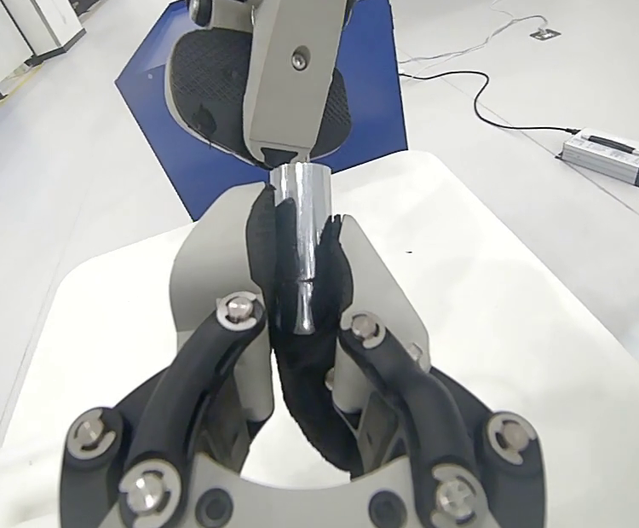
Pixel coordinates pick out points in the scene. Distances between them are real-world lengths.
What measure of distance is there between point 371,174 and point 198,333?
0.558 meters

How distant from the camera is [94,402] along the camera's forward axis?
438 millimetres

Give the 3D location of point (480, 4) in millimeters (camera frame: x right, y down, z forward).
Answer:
(1154, -1833, 2727)

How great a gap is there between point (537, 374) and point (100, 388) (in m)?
0.436

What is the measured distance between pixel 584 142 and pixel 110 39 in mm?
5593

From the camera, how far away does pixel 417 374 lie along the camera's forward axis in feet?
0.271

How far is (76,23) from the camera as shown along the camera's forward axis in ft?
16.527

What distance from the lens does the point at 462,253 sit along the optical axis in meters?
0.461

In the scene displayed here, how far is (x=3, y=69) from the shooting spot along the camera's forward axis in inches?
168.92

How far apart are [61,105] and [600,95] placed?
4.088 metres

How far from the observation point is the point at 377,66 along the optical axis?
0.588 metres

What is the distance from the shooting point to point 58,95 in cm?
378.5

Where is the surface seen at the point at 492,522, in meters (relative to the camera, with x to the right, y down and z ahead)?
(0.026, 0.038, 0.063)

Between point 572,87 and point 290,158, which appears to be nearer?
point 290,158

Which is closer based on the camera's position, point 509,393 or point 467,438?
point 467,438

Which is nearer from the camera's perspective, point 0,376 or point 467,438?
point 467,438

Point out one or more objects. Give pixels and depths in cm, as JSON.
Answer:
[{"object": "silver cylinder", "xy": [301, 244], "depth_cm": 11.4}, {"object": "blue floor mat", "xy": [375, 78], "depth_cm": 60.0}]

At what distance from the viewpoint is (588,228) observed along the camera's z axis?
1230 millimetres
